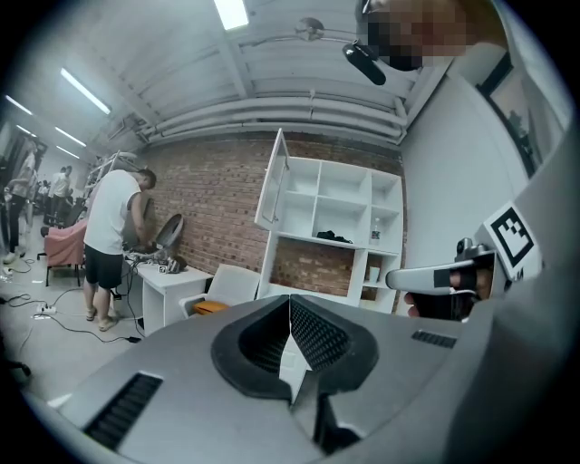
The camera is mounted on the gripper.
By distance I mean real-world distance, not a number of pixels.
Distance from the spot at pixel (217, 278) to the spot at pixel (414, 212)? ~2.035 m
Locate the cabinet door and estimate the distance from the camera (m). (272, 180), 0.802 m
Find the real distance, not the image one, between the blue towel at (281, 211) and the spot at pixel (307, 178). I can't answer that: there isn't a blue towel in the photo.
